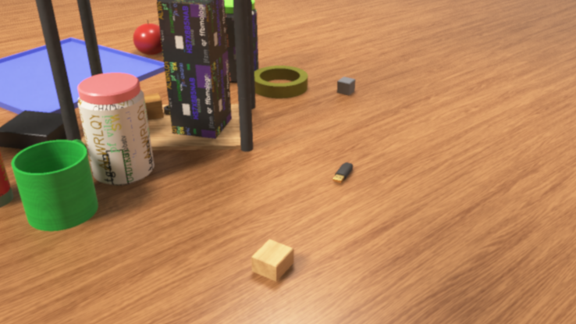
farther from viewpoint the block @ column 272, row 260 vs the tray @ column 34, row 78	The tray.
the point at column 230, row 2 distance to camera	100.7 cm.
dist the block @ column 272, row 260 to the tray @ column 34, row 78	73.0 cm.
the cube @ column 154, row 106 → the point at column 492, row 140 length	54.6 cm.
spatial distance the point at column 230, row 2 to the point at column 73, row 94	32.9 cm.
